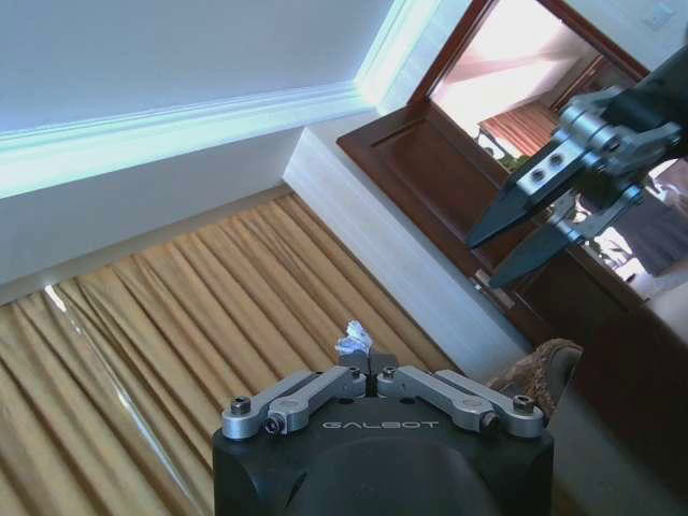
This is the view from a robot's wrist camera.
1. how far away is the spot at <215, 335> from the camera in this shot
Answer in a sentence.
The range from the camera to the spot at <215, 335> is 2.360m.
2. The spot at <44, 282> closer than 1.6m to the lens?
No.
